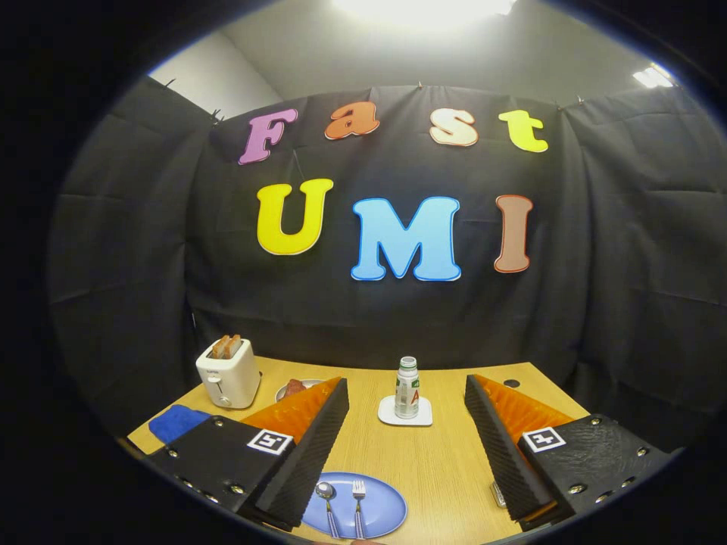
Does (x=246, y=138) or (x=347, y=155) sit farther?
(x=246, y=138)

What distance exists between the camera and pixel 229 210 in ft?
2.966

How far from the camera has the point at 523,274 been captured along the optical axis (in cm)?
69.8

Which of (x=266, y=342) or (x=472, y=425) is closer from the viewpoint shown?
(x=472, y=425)

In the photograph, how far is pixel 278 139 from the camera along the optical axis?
0.881 meters

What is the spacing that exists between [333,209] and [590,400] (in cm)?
118.9

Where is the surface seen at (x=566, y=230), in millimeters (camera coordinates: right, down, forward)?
(665, -175, 613)

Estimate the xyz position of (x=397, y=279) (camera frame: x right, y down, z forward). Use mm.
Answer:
(108, 26, 779)

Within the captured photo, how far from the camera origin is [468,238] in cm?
72.3

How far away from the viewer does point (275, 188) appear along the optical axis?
85.5 cm

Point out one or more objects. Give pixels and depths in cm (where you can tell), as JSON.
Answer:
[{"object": "blue cloth", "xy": [178, 421]}, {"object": "blue plate", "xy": [382, 505]}, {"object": "white toaster", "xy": [229, 372], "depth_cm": 49.3}, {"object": "wooden table", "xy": [443, 461], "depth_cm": 33.0}, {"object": "spoon", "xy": [326, 493]}, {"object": "white coaster", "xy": [422, 415], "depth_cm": 50.4}]

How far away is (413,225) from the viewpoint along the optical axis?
0.752 metres

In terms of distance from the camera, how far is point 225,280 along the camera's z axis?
0.914 meters

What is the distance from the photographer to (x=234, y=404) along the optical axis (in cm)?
49.7

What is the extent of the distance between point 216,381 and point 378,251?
63.5 cm

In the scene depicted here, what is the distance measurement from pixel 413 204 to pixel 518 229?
14.16 inches

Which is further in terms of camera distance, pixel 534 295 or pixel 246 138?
pixel 246 138

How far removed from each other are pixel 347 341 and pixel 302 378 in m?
0.222
